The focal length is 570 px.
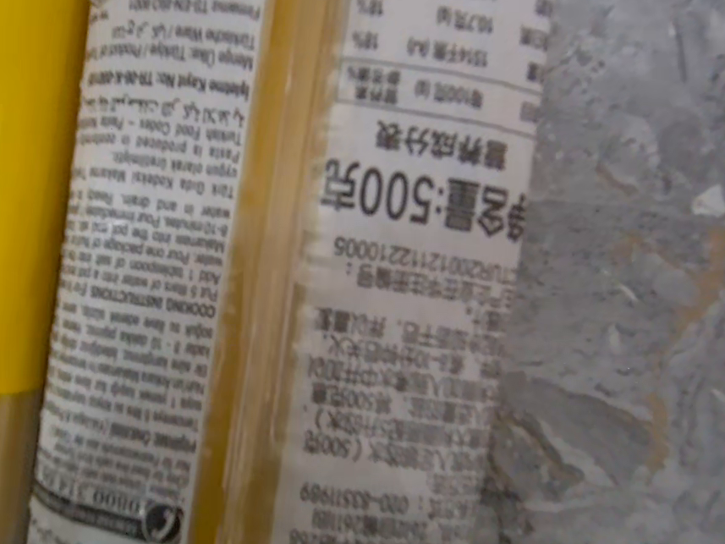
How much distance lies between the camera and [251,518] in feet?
0.306

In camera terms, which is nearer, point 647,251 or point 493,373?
point 493,373

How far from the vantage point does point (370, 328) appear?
98mm

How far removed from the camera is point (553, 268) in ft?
0.412

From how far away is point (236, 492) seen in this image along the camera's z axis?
9.3 cm

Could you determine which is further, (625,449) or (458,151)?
(625,449)

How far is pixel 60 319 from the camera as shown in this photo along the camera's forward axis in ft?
0.319

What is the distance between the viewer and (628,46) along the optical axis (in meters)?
0.127

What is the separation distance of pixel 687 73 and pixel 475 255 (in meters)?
0.059

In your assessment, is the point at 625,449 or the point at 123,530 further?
the point at 625,449

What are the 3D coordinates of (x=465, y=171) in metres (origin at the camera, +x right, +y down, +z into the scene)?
(0.016, -0.016, 0.103)

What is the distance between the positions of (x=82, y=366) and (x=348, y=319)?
48 millimetres

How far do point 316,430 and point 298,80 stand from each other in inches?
2.19

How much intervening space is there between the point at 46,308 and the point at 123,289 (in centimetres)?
2.4

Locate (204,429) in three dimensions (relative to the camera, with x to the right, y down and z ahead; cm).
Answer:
(-2.8, 2.5, 9.3)

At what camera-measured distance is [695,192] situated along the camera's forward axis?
12.8 cm

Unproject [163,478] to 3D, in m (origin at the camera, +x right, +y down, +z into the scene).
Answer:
(-0.035, 0.034, 0.092)

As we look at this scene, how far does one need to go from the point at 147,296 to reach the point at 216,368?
17mm

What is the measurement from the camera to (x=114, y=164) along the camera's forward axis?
0.095m

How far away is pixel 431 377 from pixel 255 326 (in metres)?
0.031

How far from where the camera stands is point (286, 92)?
0.320 ft
